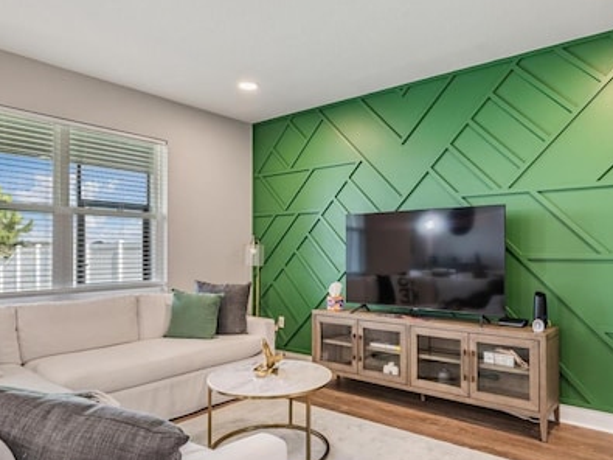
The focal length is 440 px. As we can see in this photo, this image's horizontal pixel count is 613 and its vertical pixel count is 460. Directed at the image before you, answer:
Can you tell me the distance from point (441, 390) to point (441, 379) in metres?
0.08

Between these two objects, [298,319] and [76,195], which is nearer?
[76,195]

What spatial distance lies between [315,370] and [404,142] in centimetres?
221

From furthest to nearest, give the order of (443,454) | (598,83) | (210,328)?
1. (210,328)
2. (598,83)
3. (443,454)

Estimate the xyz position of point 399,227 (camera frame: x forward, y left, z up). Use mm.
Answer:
(3594, -769, 11)

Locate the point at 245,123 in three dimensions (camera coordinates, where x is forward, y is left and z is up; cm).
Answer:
(514, 66, 117)

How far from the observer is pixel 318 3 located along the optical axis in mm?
2680

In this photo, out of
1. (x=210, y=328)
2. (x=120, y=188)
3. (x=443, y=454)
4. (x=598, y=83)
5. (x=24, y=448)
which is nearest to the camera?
(x=24, y=448)

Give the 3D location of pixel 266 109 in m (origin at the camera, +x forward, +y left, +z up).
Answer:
(4.65, 0.39, 1.20)

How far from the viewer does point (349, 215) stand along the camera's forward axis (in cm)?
393

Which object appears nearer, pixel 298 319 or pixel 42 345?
pixel 42 345

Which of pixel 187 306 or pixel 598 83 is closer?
pixel 598 83

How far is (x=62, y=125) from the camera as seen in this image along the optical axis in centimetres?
382

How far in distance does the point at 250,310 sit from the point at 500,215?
117 inches

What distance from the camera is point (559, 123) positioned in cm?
304

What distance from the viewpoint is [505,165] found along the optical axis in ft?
10.8

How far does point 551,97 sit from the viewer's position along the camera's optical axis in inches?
122

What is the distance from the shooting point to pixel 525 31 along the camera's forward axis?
115 inches

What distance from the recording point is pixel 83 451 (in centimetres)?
100

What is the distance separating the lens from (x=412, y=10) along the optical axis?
273 cm

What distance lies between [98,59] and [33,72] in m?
0.51

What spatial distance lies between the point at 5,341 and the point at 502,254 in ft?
10.8

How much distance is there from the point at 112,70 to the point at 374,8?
2209 mm
